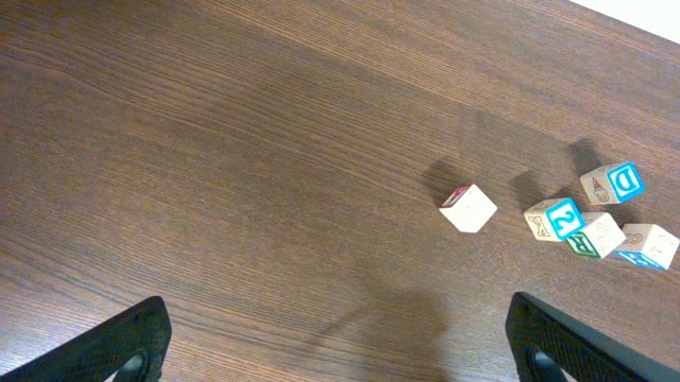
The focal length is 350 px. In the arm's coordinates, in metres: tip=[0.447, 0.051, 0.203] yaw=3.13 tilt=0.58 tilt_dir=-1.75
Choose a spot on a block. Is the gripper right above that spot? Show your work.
Block: pixel (469, 208)
Where the gripper would land: (312, 257)
Error right in the image ~ 0.132 m
Error up in the image ~ 0.044 m
Image right, in the arm's axes = (cos(yaw), sin(yaw)) = (cos(3.13), sin(3.13)) = (-1.000, 0.012)
Image up, in the arm's axes = (-sin(yaw), cos(yaw)) = (-0.012, -1.000)
Move = error right * image right + error up * image up = 0.132 * (-1.000, 0.012) + 0.044 * (-0.012, -1.000) = (-0.133, -0.042) m
Target = tip + move = (0.447, 0.051) + (-0.133, -0.042) = (0.314, 0.009) m
Length of the move = sqrt((-0.133)**2 + (-0.042)**2) = 0.139 m
Lined up (within 0.02 m)? 0.139 >= 0.02, so no
